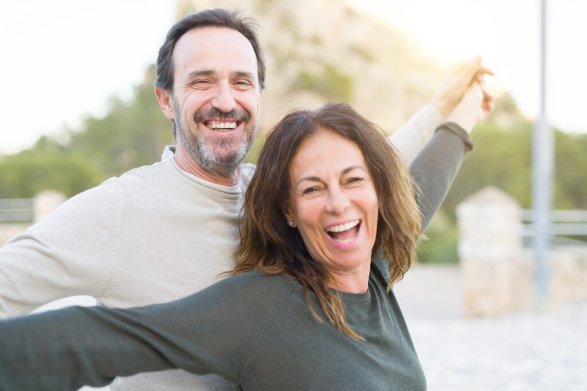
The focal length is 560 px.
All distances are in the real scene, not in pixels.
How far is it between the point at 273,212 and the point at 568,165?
14.1 meters

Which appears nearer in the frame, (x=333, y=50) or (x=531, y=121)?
(x=531, y=121)

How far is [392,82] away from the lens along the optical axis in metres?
20.6

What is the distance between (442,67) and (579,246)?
15075 millimetres

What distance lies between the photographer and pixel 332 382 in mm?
1281

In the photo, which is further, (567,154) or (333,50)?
(333,50)

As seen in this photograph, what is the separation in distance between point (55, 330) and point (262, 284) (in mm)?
492

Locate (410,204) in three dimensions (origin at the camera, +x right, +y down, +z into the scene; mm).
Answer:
(354, 28, 1684)

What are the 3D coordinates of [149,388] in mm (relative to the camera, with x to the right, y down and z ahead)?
(-390, 523, 1504)

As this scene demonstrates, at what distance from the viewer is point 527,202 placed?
13.2 m

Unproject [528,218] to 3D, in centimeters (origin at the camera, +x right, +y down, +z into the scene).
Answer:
(392, 38, 928)

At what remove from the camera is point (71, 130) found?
23375 mm

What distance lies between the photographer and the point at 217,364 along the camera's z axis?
1.21m

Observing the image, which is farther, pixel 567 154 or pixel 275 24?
pixel 275 24

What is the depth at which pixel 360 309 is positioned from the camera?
1.48m

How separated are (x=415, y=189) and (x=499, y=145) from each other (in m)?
14.1

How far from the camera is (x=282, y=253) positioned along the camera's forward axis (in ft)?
5.03

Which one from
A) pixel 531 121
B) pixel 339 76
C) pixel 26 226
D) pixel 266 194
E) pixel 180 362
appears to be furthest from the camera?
pixel 339 76

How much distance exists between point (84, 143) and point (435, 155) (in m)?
22.8

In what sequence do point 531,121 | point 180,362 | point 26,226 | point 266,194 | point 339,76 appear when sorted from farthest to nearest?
point 339,76 > point 531,121 > point 26,226 > point 266,194 > point 180,362

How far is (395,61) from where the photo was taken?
21.8 m

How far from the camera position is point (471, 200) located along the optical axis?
7.38 metres

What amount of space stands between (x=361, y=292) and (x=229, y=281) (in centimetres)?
41
